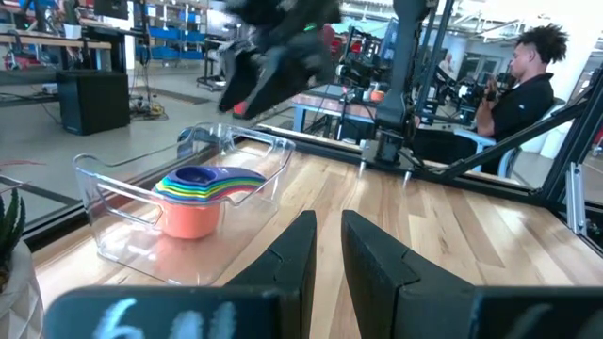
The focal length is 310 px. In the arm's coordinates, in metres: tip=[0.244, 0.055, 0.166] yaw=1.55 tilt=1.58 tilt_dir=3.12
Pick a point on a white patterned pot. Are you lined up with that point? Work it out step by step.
White patterned pot: pixel (22, 310)
Going straight down, the gripper lands: below the image
Gap right in the image: about -0.129 m
Gap up in the image: about 0.010 m
Image right, in the arm's axes = (cos(yaw), sin(yaw)) = (cos(1.55), sin(1.55)) = (0.021, 1.000)
Image up, in the arm's axes = (-sin(yaw), cos(yaw)) = (-1.000, 0.021)
Move = gap right * image right + gap up * image up = -0.129 * (0.021, 1.000) + 0.010 * (-1.000, 0.021) = (-0.013, -0.129) m
New position = tip + move = (0.244, 0.055) + (-0.013, -0.129) = (0.231, -0.074) m
Distance to move = sqrt((-0.013)^2 + (-0.129)^2) = 0.130 m
Lined up (within 0.02 m)? 0.130 >= 0.02, so no
